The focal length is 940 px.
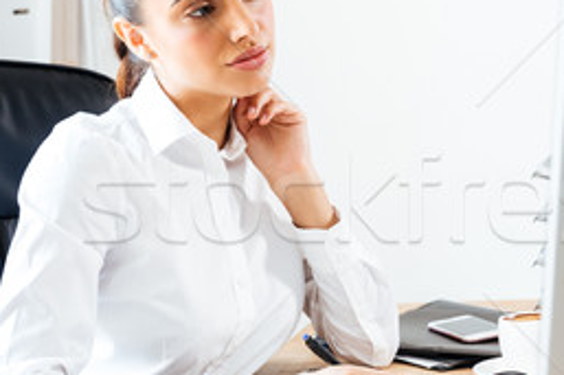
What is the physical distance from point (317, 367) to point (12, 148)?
0.52m

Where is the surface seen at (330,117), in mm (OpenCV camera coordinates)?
(123, -177, 2382)

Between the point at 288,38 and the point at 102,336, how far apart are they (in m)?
1.31

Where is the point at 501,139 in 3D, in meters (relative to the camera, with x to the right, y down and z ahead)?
(0.54, -0.12, 2.26)

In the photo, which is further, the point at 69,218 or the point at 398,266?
the point at 398,266

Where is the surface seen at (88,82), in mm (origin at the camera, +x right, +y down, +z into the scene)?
(-282, -155, 1437)

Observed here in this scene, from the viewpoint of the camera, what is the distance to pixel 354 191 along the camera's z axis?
7.80ft

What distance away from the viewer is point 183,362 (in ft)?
4.03

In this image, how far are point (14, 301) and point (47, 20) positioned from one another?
127 cm

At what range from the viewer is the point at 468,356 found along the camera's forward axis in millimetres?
1292

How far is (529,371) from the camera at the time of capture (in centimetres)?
113

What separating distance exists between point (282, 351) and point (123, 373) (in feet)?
1.06

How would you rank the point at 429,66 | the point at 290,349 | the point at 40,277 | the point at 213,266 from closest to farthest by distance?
the point at 40,277
the point at 213,266
the point at 290,349
the point at 429,66

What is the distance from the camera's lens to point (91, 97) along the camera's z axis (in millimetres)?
1424

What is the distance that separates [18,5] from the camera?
2.21 metres

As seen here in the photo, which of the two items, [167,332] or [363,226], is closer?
[167,332]

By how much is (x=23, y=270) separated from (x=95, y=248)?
91mm

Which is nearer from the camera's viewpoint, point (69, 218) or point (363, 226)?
point (69, 218)

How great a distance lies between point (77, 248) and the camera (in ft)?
3.66

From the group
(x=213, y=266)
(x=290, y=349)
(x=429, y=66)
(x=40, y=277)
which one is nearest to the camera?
(x=40, y=277)

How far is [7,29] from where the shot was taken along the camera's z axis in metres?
2.22

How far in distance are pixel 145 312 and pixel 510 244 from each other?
1.31m

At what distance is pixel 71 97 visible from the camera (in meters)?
1.40
